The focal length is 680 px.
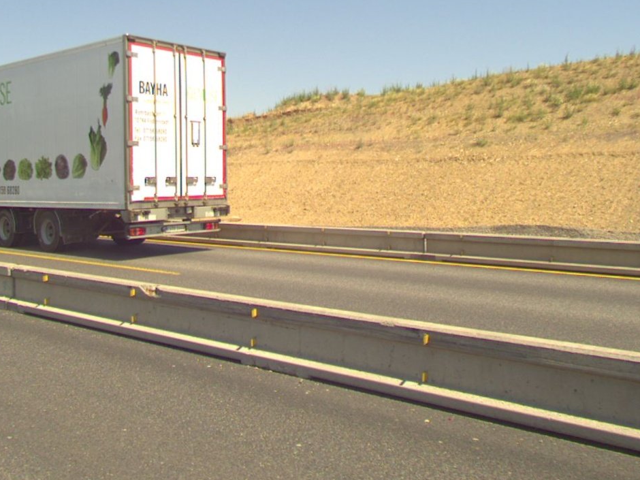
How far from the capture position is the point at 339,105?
6942 cm

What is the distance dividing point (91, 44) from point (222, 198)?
12.4 ft

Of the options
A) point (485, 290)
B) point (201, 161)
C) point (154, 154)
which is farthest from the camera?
point (201, 161)

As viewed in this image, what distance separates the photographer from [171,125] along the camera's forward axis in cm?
1172

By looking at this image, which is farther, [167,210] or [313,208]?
[313,208]

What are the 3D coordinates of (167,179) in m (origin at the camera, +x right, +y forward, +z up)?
(-2.68, 11.70, 1.02)

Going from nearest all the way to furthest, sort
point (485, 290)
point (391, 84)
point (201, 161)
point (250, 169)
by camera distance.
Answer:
1. point (485, 290)
2. point (201, 161)
3. point (250, 169)
4. point (391, 84)

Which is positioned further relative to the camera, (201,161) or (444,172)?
(444,172)

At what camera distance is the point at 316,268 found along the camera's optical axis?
11536 millimetres

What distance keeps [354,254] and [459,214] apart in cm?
2466

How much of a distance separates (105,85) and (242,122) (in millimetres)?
2721

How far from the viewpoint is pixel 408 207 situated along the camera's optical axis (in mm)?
39266

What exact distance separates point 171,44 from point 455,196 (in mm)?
28741

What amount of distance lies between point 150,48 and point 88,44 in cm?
186

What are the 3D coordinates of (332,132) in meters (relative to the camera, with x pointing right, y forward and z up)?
(1.04, 57.69, 8.93)

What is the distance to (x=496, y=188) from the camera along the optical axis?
124ft

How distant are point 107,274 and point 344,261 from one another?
4.23 metres

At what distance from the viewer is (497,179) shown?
38.6m

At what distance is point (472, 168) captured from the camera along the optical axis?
40.5 m

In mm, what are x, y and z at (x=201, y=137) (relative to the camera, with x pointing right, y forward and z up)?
(-2179, 12324, 1831)

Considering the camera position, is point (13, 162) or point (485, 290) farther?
point (13, 162)

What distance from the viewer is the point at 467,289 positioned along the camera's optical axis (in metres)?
9.38

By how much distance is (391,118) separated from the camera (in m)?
55.8
